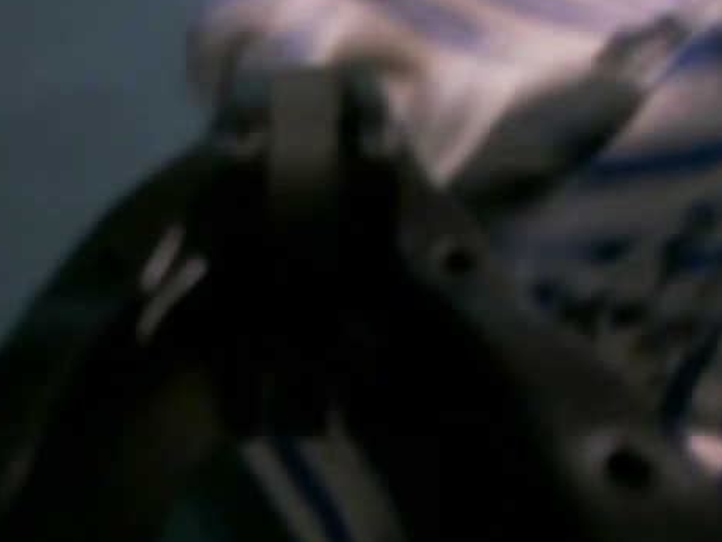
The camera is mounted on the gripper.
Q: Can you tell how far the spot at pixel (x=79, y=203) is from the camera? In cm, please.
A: 23.9 cm
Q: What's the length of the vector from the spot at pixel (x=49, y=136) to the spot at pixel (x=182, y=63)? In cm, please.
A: 4.6 cm
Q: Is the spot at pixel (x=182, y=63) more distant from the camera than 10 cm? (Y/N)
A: Y
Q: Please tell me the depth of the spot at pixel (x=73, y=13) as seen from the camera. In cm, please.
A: 25.3 cm
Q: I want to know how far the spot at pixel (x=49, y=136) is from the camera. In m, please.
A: 0.242 m
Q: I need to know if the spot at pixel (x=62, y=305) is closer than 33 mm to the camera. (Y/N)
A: N
